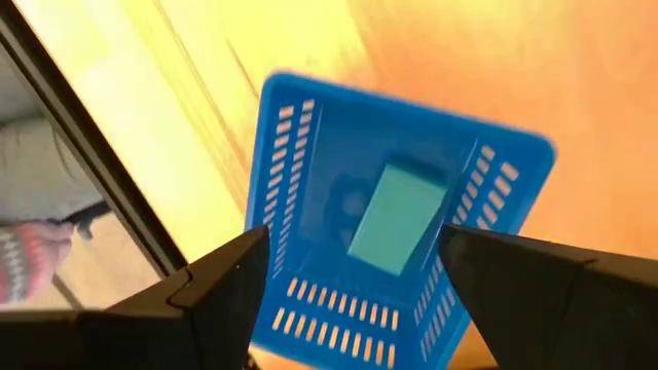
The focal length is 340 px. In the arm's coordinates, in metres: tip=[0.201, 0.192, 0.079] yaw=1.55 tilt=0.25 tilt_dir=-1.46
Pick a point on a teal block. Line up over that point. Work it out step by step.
Teal block: pixel (396, 218)
Spot straight below the gripper: (383, 166)
Error right in the picture ~ 0.009 m
Error up in the picture ~ -0.028 m
Picture right, in the arm's axes = (cos(yaw), sin(yaw)) = (cos(1.55), sin(1.55)) = (0.021, 1.000)
Picture up, in the arm's axes = (-sin(yaw), cos(yaw)) = (-1.000, 0.021)
Move = error right * picture right + error up * picture up = 0.009 * (0.021, 1.000) + (-0.028) * (-1.000, 0.021) = (0.028, 0.008) m
New position = tip + move = (0.201, 0.192) + (0.028, 0.008) = (0.229, 0.200) m
Length of the move = sqrt(0.028**2 + 0.008**2) = 0.029 m
Lined up already (within 0.02 m)? 0.029 >= 0.02, so no
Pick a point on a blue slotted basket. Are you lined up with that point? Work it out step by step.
Blue slotted basket: pixel (299, 207)
Spot straight below the gripper: (383, 166)
Error right in the picture ~ -0.051 m
Error up in the picture ~ -0.035 m
Picture right, in the arm's axes = (cos(yaw), sin(yaw)) = (cos(1.55), sin(1.55)) = (0.021, 1.000)
Picture up, in the arm's axes = (-sin(yaw), cos(yaw)) = (-1.000, 0.021)
Move = error right * picture right + error up * picture up = -0.051 * (0.021, 1.000) + (-0.035) * (-1.000, 0.021) = (0.034, -0.052) m
New position = tip + move = (0.201, 0.192) + (0.034, -0.052) = (0.235, 0.140) m
Length of the move = sqrt(0.034**2 + (-0.052)**2) = 0.062 m
Lined up (within 0.02 m)? 0.062 >= 0.02, so no
